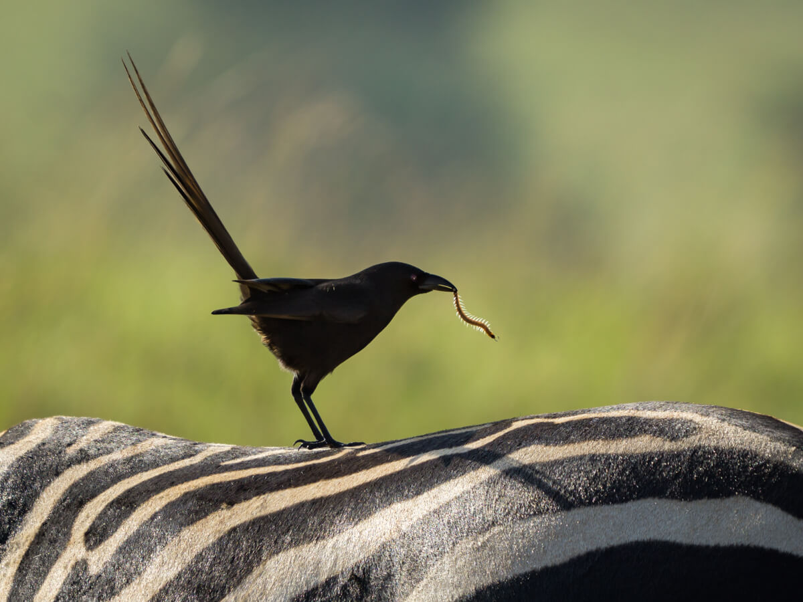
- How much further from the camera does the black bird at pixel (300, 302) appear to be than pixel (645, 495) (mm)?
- 237 millimetres.
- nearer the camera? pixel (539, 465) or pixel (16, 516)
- Pixel (539, 465).
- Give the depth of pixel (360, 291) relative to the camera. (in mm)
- 938 millimetres.
